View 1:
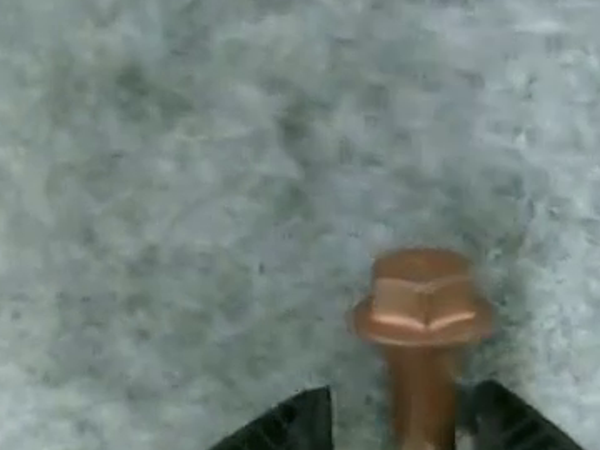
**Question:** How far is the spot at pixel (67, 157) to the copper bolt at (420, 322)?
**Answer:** 6.0 cm

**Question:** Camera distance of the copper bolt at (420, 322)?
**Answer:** 9.8 cm

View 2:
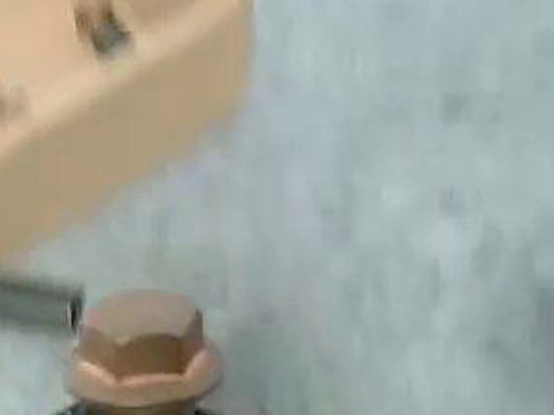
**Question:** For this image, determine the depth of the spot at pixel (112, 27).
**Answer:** 40.0 cm

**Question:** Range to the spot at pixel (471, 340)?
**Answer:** 33.6 cm

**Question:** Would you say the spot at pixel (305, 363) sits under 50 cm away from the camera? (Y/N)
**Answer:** Y

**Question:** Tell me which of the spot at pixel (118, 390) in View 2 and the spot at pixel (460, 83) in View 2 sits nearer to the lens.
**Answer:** the spot at pixel (118, 390) in View 2

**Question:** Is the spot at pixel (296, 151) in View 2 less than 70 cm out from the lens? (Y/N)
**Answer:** Y

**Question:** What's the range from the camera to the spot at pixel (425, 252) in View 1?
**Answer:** 10.4 cm

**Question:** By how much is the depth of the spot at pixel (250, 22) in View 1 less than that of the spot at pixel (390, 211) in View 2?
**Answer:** 25.4 cm

